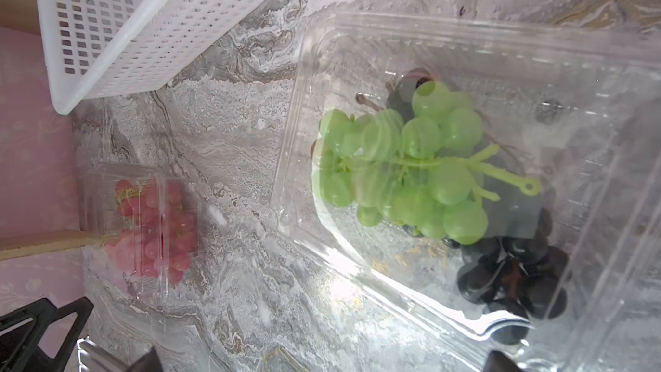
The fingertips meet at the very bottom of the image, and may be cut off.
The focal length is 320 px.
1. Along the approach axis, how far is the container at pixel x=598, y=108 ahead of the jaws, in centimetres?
9.8 centimetres.
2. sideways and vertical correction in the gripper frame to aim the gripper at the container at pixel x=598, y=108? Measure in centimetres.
You'd move 13.8 centimetres right and 4.8 centimetres up.
